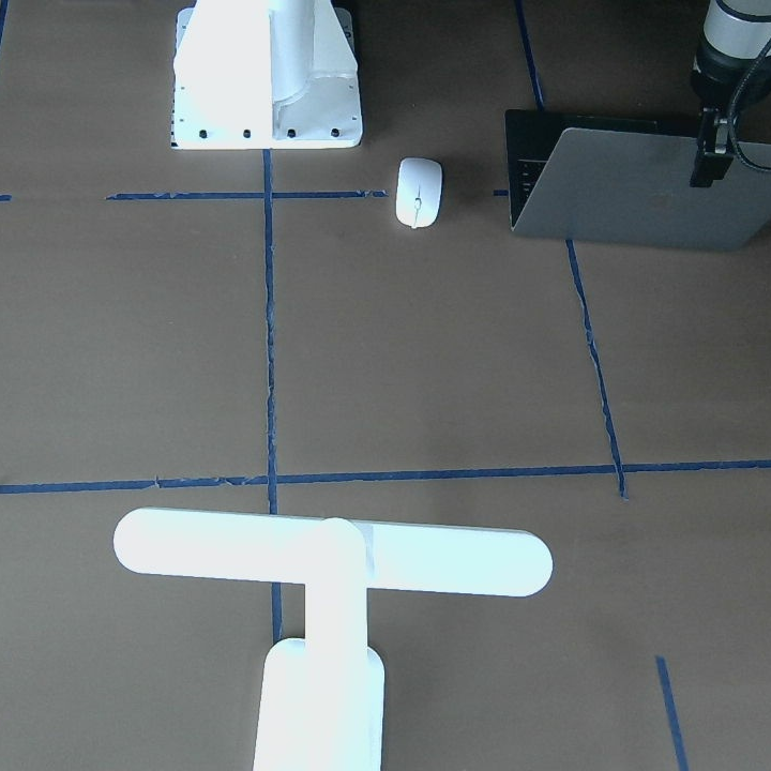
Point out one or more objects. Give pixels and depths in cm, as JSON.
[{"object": "white computer mouse", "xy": [418, 203], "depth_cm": 97.2}, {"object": "white desk lamp", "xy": [322, 694], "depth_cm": 42.5}]
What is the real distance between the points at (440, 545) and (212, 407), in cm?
45.9
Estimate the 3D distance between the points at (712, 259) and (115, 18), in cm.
93.1
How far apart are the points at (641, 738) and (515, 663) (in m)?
0.136
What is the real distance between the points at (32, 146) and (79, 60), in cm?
16.5
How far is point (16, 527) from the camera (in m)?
0.804
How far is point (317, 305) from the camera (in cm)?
92.8
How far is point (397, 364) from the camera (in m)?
0.903
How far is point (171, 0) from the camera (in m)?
1.136
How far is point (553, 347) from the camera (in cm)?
92.0
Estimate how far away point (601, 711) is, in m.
0.749
